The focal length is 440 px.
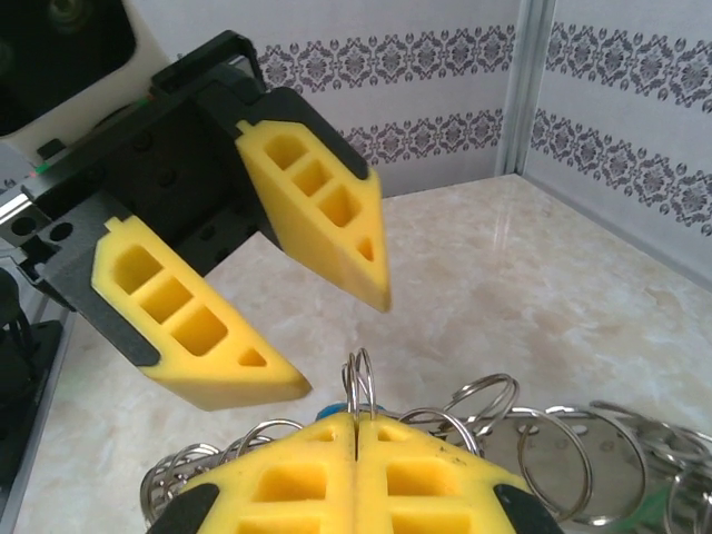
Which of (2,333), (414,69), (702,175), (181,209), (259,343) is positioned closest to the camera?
(259,343)

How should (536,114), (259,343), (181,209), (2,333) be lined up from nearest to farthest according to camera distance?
(259,343)
(181,209)
(2,333)
(536,114)

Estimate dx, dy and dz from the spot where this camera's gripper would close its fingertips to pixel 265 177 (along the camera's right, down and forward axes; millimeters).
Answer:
(-27, -62, 33)

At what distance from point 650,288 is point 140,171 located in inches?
22.03

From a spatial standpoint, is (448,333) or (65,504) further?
(448,333)

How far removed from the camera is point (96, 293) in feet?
0.35

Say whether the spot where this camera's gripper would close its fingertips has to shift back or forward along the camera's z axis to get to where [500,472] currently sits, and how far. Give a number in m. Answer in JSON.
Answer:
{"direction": "back", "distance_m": 0.027}

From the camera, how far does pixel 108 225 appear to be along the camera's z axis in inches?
4.50

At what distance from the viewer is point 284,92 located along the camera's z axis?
13.3cm

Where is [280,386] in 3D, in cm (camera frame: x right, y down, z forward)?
(-1.8, 2.8, 10.7)

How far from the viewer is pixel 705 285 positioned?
20.99 inches

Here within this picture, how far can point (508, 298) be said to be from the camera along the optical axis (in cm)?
50.5

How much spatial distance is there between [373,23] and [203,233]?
0.60 metres

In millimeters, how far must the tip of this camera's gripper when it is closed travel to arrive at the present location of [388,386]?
324

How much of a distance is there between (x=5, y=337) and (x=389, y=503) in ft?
1.48

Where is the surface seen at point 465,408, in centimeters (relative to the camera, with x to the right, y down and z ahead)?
(9.5, 11.9, 37.8)

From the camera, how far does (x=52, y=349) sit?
17.97 inches

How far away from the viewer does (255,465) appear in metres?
0.07

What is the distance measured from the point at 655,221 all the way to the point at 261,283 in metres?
0.54

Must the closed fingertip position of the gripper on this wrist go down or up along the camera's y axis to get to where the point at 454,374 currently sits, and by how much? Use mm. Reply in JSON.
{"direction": "down", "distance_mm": 63}

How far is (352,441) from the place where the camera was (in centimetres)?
7.7

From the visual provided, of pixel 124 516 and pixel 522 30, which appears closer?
pixel 124 516

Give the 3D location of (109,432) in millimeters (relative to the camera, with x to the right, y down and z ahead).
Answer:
(-216, 140, 379)

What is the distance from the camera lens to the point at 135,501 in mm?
329

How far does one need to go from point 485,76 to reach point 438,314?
47.3 centimetres

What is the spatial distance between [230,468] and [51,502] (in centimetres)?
36.7
